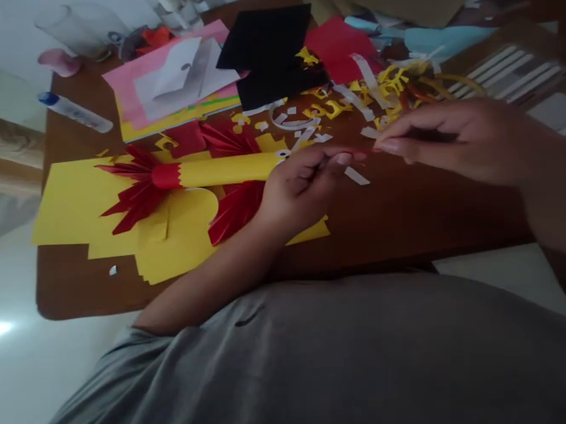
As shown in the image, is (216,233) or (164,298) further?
(216,233)

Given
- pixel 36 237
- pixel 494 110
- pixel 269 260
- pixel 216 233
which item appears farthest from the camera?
pixel 36 237

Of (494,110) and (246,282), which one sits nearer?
(494,110)

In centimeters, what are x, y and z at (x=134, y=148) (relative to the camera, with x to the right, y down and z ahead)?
(-26.1, -14.7, 44.3)

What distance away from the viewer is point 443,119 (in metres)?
0.20

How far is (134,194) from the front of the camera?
41.7 centimetres

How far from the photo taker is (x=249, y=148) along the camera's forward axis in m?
0.40

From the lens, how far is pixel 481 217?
389 millimetres

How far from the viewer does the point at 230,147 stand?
41.0 centimetres

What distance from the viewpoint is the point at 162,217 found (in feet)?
1.45

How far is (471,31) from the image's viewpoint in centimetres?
37.6

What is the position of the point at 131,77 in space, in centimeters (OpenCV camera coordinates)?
(-31.3, -36.4, 49.1)

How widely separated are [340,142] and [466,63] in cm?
23.4

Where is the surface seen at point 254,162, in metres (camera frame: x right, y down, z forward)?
(-0.044, -0.101, 0.396)

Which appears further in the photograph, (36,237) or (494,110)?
(36,237)

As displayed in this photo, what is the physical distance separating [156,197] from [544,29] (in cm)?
67.9

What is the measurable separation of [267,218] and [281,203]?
0.03 metres

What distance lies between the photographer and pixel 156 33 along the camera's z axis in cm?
49.8

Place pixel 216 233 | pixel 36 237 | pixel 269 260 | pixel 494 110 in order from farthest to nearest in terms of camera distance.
pixel 36 237 > pixel 216 233 > pixel 269 260 > pixel 494 110

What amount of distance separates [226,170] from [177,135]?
0.529 feet

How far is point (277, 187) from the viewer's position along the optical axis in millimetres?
260

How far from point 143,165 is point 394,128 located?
1.303 ft

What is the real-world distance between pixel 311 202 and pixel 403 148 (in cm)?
10.4
